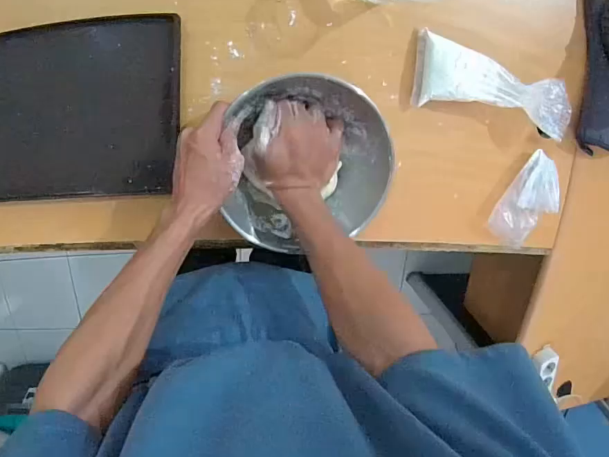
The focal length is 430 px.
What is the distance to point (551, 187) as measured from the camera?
2.058 ft

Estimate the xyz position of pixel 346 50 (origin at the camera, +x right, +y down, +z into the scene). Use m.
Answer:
(0.060, -0.238, 0.533)

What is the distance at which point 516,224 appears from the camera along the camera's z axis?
0.65 m

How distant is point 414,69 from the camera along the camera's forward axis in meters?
0.55

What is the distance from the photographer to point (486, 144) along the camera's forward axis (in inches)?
24.32

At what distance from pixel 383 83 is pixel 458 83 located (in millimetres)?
104

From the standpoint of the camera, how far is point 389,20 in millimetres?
532

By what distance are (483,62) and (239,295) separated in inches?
17.96

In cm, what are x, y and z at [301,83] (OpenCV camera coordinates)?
(-0.1, -17.7, 50.0)

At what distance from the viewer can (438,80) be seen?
1.730 ft

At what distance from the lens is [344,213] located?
582 mm

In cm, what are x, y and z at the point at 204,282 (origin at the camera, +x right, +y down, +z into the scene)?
(-12.5, 6.7, 52.0)

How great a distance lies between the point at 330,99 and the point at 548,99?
0.33m

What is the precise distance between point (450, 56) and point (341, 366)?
0.42 m

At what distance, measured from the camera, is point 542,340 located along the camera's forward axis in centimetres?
80.5

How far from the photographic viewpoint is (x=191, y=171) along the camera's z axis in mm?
437
